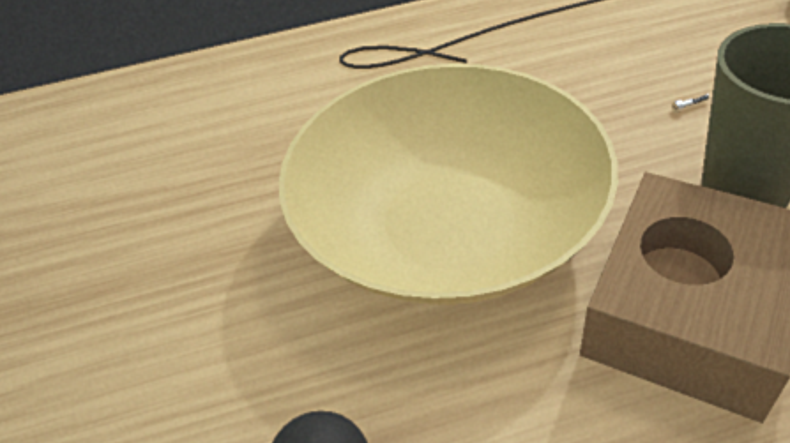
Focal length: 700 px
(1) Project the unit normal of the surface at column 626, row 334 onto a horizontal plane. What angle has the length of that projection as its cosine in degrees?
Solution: Approx. 0 degrees
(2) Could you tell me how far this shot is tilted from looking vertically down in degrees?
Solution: Approx. 43 degrees
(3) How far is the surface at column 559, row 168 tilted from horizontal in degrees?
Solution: Approx. 45 degrees
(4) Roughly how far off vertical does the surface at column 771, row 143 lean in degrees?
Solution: Approx. 7 degrees
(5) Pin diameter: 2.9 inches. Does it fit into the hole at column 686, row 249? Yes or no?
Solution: No
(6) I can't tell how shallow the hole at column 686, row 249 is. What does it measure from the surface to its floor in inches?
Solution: Approx. 0.9 inches
